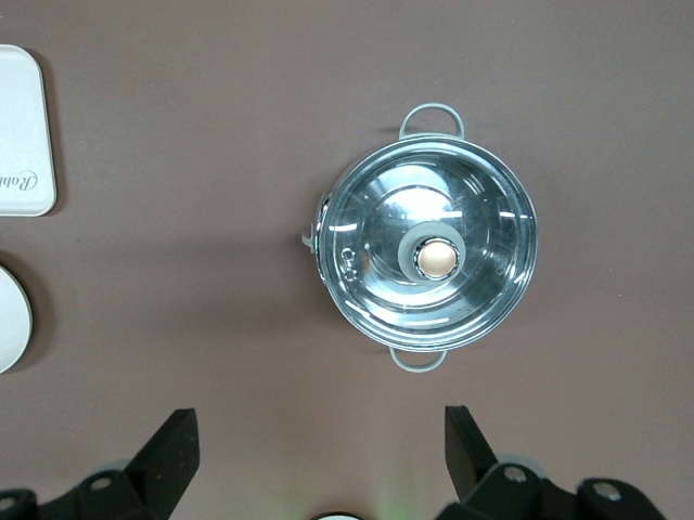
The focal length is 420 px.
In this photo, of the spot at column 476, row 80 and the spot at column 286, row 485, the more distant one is the spot at column 286, row 485.
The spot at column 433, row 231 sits 42 cm from the camera.
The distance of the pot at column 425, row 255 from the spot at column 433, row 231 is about 3 cm.
